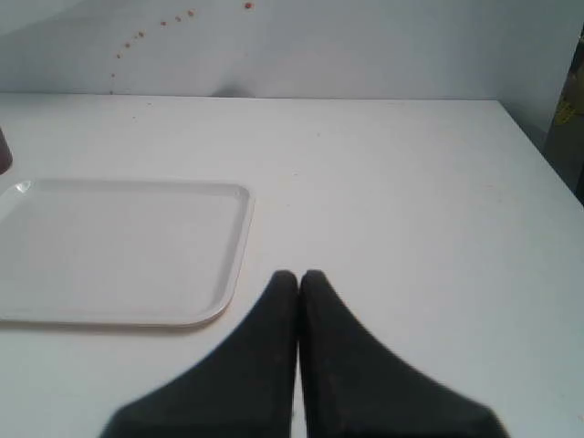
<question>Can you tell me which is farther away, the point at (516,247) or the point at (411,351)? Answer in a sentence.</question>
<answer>The more distant is the point at (516,247).</answer>
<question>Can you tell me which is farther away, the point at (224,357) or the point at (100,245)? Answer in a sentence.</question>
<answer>The more distant is the point at (100,245).</answer>
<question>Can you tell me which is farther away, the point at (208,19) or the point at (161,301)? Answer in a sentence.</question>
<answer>The more distant is the point at (208,19).</answer>
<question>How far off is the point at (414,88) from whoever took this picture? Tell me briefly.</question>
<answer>Roughly 70.6 cm.</answer>
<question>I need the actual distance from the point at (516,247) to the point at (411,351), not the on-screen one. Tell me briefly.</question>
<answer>roughly 16.5 cm</answer>
